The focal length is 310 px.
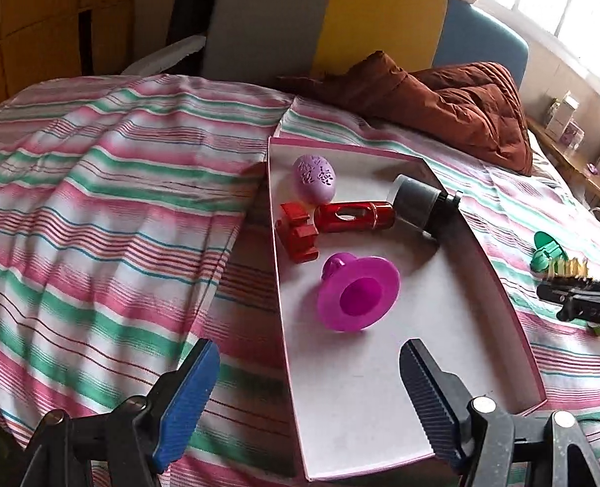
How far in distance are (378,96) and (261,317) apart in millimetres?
376

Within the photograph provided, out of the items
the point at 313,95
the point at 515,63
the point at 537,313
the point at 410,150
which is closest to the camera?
the point at 537,313

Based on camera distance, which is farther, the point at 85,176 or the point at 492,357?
the point at 85,176

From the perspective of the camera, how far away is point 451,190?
361 mm

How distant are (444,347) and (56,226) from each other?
1.104 ft

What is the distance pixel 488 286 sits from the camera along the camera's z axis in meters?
0.226

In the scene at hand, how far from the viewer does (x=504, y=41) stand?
70.4 centimetres

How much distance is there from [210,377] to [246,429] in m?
0.070

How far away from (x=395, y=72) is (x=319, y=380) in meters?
0.422

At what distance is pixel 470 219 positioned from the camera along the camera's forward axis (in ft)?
1.080

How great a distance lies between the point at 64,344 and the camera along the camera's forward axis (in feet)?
0.488

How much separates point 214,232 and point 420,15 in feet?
3.144

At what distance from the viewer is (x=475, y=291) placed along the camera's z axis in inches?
9.36

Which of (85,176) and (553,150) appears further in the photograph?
(553,150)

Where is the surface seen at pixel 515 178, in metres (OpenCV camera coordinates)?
(0.391, -0.125, 0.449)

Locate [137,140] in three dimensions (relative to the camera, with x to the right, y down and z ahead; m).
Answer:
(-0.195, -0.125, 0.316)

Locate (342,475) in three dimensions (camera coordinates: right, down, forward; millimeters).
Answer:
(19, 109, 113)

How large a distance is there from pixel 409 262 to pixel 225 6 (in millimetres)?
986

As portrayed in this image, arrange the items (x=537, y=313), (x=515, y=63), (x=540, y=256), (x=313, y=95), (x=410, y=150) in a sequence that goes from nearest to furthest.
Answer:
(x=537, y=313) → (x=540, y=256) → (x=410, y=150) → (x=313, y=95) → (x=515, y=63)

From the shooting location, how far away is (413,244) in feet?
0.872

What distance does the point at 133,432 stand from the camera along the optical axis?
0.186 feet

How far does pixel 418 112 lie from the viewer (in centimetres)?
42.0

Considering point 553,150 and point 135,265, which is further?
point 553,150
